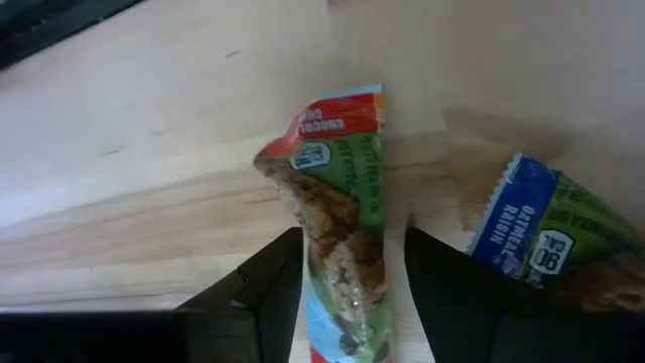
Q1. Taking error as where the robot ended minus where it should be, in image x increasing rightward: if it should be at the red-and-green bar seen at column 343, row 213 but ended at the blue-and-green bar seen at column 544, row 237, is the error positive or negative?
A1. positive

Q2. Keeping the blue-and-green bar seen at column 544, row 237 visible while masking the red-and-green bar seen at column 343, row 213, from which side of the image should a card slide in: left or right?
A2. left

